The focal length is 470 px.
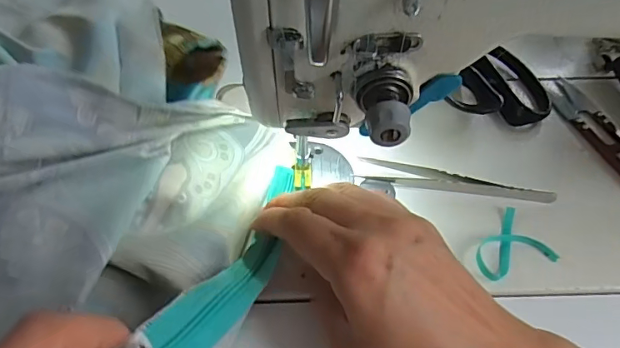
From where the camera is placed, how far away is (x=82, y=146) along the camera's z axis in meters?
0.268

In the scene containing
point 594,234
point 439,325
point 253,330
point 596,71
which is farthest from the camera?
point 596,71

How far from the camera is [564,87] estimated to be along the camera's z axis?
0.368 m

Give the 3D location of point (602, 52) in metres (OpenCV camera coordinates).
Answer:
(0.244, -0.101, 0.392)

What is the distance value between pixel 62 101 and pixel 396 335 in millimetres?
219

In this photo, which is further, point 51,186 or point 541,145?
point 541,145

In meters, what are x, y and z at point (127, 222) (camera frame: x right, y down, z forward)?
(-0.100, 0.027, 0.256)

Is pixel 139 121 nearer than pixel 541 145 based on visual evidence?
Yes

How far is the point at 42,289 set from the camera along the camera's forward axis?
0.238m

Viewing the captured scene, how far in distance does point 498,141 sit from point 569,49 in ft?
0.440

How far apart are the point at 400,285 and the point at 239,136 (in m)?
0.181

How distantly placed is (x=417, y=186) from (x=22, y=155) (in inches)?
9.30

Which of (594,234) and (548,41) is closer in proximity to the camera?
(594,234)

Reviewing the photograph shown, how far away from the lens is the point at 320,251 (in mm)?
213

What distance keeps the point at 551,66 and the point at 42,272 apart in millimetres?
401

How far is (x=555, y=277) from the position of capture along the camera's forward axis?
27.8cm

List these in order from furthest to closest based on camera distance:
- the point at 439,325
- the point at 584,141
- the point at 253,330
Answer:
the point at 584,141 > the point at 253,330 > the point at 439,325

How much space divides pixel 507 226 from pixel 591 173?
78 millimetres

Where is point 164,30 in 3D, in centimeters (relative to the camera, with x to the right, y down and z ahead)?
(-10.6, -10.5, 34.5)

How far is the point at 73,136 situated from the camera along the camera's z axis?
26.7cm

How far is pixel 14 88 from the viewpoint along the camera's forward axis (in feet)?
0.835

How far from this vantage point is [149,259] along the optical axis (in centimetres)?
24.6

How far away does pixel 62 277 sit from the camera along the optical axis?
0.779 ft
